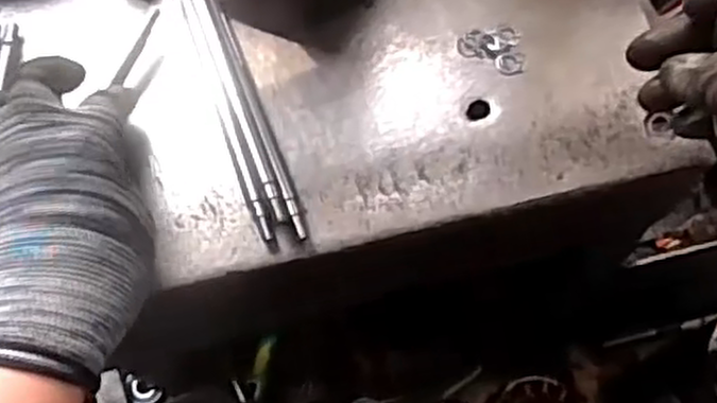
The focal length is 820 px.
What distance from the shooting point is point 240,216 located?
451 millimetres

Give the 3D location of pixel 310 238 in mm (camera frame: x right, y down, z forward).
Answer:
(-26, 20, 445)

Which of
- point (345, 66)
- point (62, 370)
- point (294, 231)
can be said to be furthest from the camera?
point (345, 66)

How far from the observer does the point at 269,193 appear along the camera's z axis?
0.438 m

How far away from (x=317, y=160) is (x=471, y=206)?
8.9 cm

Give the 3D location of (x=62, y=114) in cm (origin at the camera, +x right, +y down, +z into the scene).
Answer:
(-14.2, -4.2, 38.1)

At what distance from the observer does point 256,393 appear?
0.811 metres

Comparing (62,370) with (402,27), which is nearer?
(62,370)

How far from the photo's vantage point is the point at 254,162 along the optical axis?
0.446m

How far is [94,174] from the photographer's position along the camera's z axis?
36.4 centimetres

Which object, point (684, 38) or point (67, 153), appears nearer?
point (67, 153)

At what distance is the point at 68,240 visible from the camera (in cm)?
35.3

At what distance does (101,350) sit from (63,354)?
0.74 inches

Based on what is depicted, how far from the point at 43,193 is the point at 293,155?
0.502 ft

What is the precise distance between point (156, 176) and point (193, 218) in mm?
37

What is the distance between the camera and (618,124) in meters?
0.484

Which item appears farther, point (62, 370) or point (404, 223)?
point (404, 223)

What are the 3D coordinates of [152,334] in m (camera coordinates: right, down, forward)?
(-0.213, 0.137, 0.841)

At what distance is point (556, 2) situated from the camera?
0.512 metres

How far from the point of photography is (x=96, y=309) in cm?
35.0

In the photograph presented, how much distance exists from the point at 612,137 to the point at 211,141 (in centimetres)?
22.8

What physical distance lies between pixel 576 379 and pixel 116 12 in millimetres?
556

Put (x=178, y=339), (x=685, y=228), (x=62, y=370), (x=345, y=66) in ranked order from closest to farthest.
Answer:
1. (x=62, y=370)
2. (x=345, y=66)
3. (x=685, y=228)
4. (x=178, y=339)
